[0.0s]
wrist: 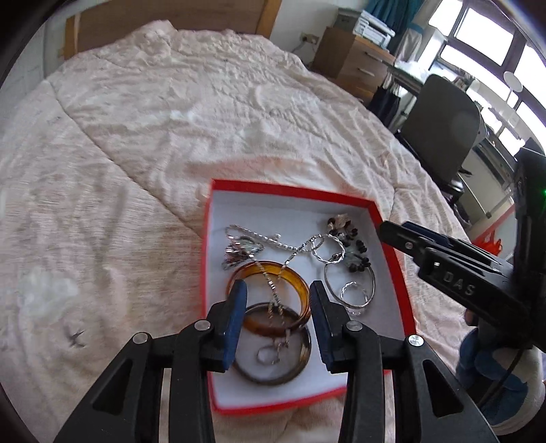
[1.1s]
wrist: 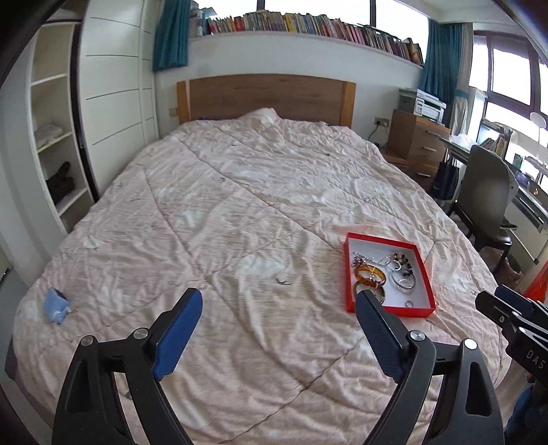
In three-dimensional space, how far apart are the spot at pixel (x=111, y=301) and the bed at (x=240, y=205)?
44.6 centimetres
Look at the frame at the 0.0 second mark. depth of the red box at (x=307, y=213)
25.2 centimetres
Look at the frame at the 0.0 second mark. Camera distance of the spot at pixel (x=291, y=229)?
23.4 centimetres
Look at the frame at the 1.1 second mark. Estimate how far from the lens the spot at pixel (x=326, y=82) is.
143.1 centimetres
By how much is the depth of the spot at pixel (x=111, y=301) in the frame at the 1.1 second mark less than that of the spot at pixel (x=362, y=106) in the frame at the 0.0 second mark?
20.8 centimetres
